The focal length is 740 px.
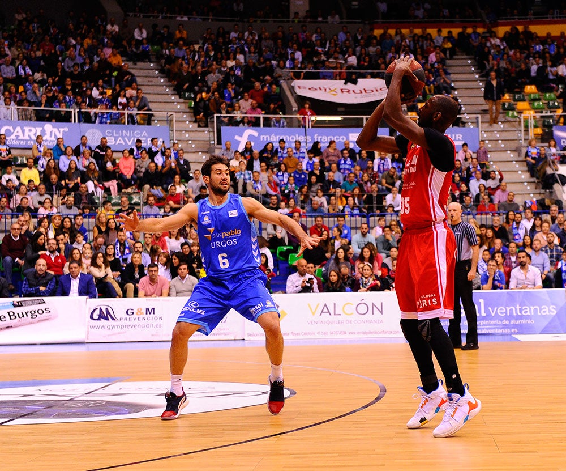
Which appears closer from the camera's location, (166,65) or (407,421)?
(407,421)

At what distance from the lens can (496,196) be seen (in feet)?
65.5

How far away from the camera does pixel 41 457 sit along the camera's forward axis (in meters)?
4.81

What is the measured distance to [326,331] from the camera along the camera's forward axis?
44.3 ft

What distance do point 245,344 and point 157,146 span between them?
8.88 m

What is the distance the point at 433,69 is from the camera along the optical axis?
85.9ft

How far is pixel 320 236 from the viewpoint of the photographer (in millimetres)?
16750

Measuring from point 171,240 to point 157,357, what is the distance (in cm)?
587

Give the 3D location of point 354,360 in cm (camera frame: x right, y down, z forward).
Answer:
(96, 167, 998)

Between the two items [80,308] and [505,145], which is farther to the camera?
[505,145]

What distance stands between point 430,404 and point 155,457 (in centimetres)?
203

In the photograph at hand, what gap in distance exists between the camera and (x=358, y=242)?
16922mm

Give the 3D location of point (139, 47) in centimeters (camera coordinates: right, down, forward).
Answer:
(-497, -651, 2573)

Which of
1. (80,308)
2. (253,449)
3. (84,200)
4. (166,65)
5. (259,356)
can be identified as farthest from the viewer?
(166,65)

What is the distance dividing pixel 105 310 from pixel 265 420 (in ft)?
27.6

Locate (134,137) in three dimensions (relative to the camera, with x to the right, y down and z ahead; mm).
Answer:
(-4099, -2712, 20562)

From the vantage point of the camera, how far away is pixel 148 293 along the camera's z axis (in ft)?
47.3

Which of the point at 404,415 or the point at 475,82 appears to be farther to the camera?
the point at 475,82

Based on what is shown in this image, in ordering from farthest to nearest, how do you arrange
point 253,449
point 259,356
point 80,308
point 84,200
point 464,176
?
point 464,176, point 84,200, point 80,308, point 259,356, point 253,449

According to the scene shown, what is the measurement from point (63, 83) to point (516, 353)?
16.7 meters

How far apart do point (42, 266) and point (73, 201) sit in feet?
10.9

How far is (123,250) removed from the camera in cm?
1580

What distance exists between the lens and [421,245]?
536 cm
